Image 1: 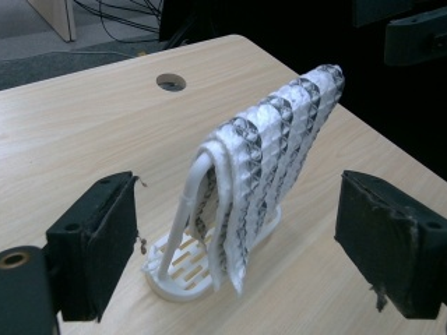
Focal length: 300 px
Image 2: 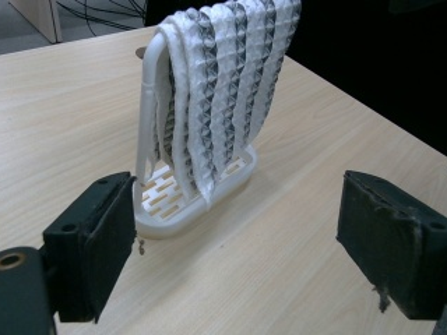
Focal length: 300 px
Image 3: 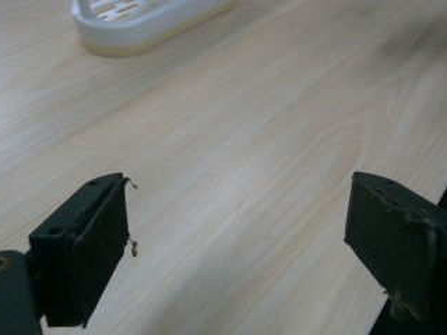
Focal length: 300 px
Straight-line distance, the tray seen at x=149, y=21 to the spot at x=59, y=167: 13.0 cm.
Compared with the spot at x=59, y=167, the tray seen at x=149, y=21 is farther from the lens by 5.9 cm.
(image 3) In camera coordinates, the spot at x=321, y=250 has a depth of 15.4 cm.
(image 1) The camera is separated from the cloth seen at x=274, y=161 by 18.8 cm.
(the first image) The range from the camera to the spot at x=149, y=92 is 46.2 cm.
